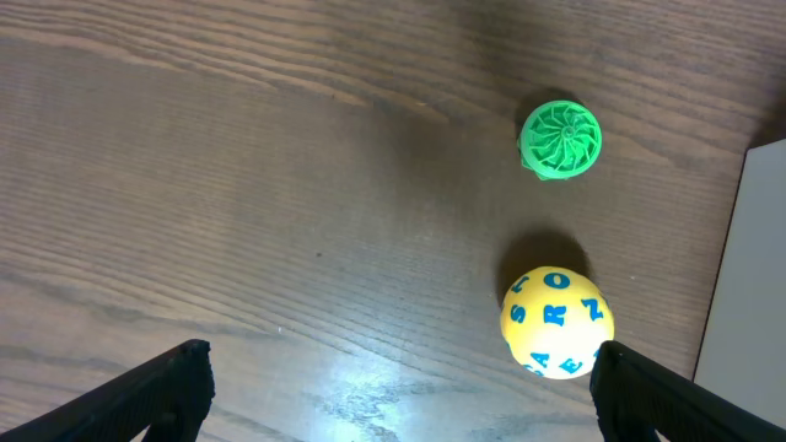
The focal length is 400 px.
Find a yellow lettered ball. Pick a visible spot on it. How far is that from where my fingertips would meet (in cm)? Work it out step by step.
Where the fingertips would meet: at (391, 362), depth ≈ 9.5 cm
Yellow lettered ball: at (558, 319), depth ≈ 21.8 cm
Ahead = object depth - fingertip depth = 21.8 - 9.5 = 12.3 cm
Right of the fingertips ≈ 9.0 cm
Down from the fingertips ≈ 2.0 cm
Total distance = sqrt(ahead^2 + right^2 + down^2) = sqrt(12.3^2 + 9.0^2 + 2.0^2) = 15.4 cm
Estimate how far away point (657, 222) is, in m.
0.277
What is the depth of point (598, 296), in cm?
22.7
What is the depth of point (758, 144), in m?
0.275
